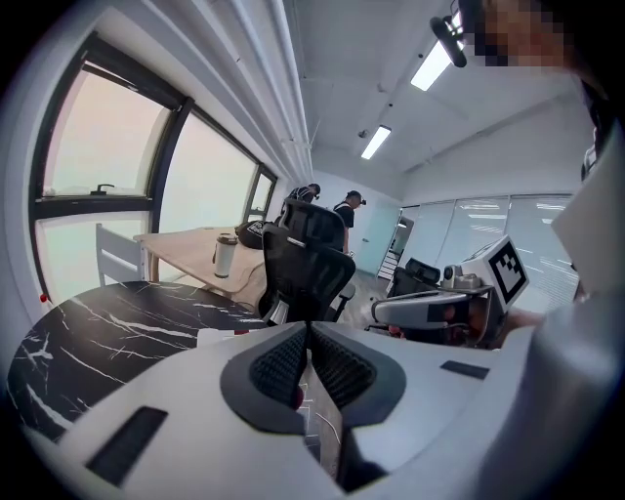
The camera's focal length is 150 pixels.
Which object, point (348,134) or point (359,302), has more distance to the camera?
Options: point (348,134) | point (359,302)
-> point (348,134)
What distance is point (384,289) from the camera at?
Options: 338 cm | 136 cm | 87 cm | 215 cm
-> 338 cm
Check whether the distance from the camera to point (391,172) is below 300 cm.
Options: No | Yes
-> No
